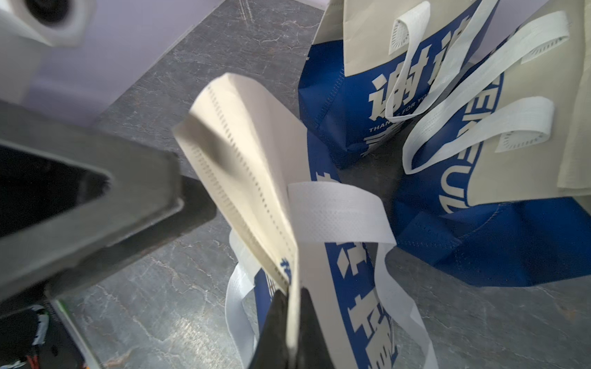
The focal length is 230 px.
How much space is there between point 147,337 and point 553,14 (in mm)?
521

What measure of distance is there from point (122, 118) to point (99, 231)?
529mm

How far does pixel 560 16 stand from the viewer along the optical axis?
6.60 inches

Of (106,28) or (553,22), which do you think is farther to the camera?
(106,28)

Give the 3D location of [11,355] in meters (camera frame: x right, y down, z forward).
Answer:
(-0.374, 0.210, 0.306)

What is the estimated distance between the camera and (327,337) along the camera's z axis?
0.109 metres

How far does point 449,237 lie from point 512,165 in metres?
0.149

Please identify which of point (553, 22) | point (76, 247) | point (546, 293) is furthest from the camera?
point (546, 293)

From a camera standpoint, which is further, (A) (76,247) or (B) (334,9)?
(B) (334,9)

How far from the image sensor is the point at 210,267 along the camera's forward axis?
0.346 m

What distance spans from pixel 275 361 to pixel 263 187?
4.7 centimetres

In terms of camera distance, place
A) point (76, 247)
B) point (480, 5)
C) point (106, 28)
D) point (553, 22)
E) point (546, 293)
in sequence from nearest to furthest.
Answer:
point (76, 247), point (553, 22), point (480, 5), point (546, 293), point (106, 28)

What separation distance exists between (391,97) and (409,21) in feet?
0.253

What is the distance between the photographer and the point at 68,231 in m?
0.061

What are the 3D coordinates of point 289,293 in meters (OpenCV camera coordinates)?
(-0.002, 0.033, 0.078)

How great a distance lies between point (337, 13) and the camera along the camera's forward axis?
17.8cm

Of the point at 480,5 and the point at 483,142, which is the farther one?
the point at 480,5

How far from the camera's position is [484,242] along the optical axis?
0.238m

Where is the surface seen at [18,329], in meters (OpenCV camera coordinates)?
(-0.374, 0.182, 0.312)

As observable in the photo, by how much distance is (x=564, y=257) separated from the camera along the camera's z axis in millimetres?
177

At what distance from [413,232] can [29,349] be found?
1.746 ft

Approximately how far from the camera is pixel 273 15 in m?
0.536

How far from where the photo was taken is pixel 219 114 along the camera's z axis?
83mm
